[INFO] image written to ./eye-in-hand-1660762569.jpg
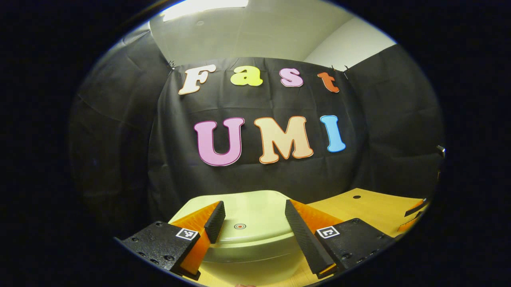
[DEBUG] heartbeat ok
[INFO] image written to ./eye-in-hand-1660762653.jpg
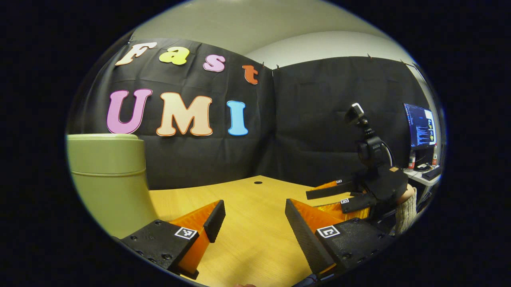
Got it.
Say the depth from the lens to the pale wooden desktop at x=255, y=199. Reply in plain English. From where the picture was taken, the pale wooden desktop at x=255, y=199 is about 508 mm away.
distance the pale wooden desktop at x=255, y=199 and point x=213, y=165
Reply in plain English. The pale wooden desktop at x=255, y=199 and point x=213, y=165 sit about 378 mm from each other.
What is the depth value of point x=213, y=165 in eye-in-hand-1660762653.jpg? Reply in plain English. Along the camera's viewing axis, point x=213, y=165 in eye-in-hand-1660762653.jpg is 746 mm out.
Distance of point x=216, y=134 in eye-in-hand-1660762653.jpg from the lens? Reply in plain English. The distance between the camera and point x=216, y=134 in eye-in-hand-1660762653.jpg comes out to 770 mm.
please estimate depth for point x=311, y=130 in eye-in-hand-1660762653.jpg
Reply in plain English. Measured from the camera, point x=311, y=130 in eye-in-hand-1660762653.jpg is 904 mm away.
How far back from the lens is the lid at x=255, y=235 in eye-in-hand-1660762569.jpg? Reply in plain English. The range from the camera to the lid at x=255, y=235 in eye-in-hand-1660762569.jpg is 100 mm.
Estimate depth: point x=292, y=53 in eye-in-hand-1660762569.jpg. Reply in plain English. Point x=292, y=53 in eye-in-hand-1660762569.jpg has a depth from the camera of 1587 mm.
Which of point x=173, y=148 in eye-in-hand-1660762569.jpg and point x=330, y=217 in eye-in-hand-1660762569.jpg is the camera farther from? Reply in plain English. Seen from the camera, of point x=173, y=148 in eye-in-hand-1660762569.jpg and point x=330, y=217 in eye-in-hand-1660762569.jpg the further one is point x=173, y=148 in eye-in-hand-1660762569.jpg.
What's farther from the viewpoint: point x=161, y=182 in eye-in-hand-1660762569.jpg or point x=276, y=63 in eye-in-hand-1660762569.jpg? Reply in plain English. Out of point x=161, y=182 in eye-in-hand-1660762569.jpg and point x=276, y=63 in eye-in-hand-1660762569.jpg, the one further from the camera is point x=276, y=63 in eye-in-hand-1660762569.jpg.
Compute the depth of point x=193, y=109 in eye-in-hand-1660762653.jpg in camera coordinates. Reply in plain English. The range from the camera to point x=193, y=109 in eye-in-hand-1660762653.jpg is 674 mm.
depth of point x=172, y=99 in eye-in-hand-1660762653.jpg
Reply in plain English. Point x=172, y=99 in eye-in-hand-1660762653.jpg lies at roughly 579 mm from the camera.
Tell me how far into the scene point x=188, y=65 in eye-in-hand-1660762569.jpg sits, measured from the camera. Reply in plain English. In camera coordinates, point x=188, y=65 in eye-in-hand-1660762569.jpg has a depth of 758 mm.
